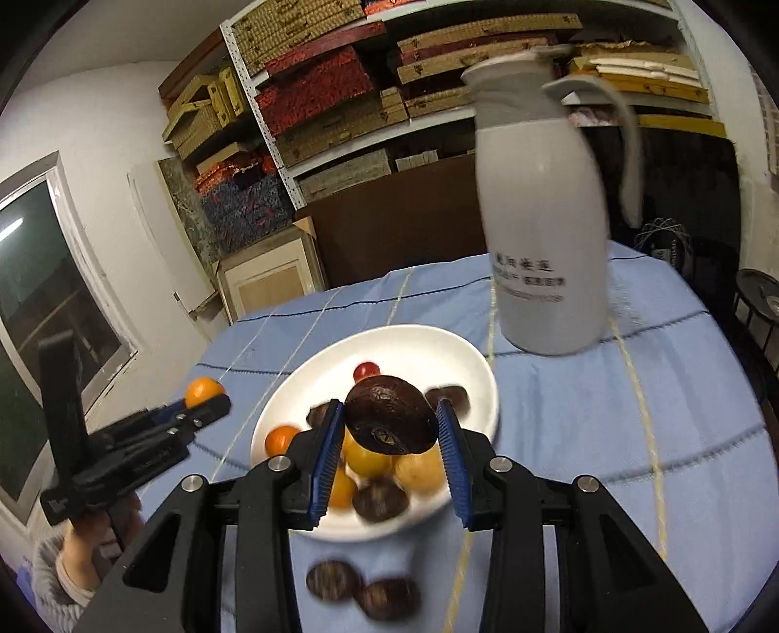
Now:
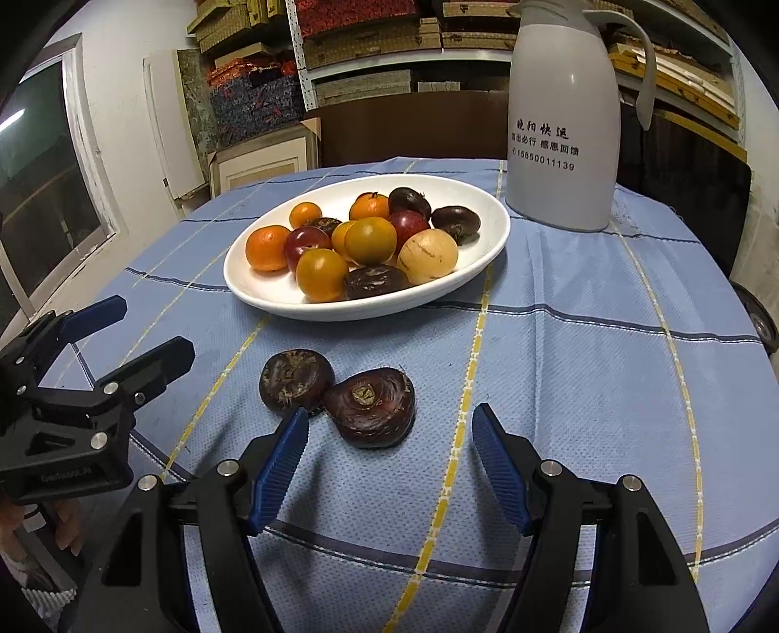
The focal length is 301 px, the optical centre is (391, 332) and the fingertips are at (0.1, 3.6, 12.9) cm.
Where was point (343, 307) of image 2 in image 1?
[358, 532]
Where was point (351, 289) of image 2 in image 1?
[361, 515]
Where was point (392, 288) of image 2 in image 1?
[394, 512]
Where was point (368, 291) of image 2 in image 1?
[375, 517]
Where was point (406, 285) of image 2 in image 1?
[405, 505]
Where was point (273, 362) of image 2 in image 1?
[313, 571]
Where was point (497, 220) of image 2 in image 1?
[485, 396]
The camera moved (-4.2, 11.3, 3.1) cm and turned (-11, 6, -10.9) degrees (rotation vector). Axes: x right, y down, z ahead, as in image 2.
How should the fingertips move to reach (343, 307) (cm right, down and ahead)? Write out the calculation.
Match in image 1: (358, 532)
Lens distortion: too large to triangulate
Depth by eye ~ 16.3 cm
Right of the camera = (x - centre x) * depth / focal length = (343 - 391) * 16.3 / 301 = -2.6 cm
Down from the camera = (y - centre y) * depth / focal length = (307 - 332) * 16.3 / 301 = -1.4 cm
From the fingertips = (right, down, depth) - fingertips = (-2.6, -1.4, 16.3) - (0.1, 3.6, 12.9) = (-2.7, -5.0, 3.4) cm
Would closing now pinch that exact spot? no
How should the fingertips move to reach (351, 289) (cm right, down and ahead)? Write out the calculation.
Match in image 1: (361, 515)
Lens distortion: too large to triangulate
Depth by eye ~ 18.2 cm
Right of the camera = (x - centre x) * depth / focal length = (351 - 391) * 18.2 / 301 = -2.4 cm
Down from the camera = (y - centre y) * depth / focal length = (289 - 332) * 18.2 / 301 = -2.6 cm
From the fingertips = (right, down, depth) - fingertips = (-2.4, -2.6, 18.2) - (0.1, 3.6, 12.9) = (-2.5, -6.2, 5.3) cm
Would closing now pinch that exact spot? no
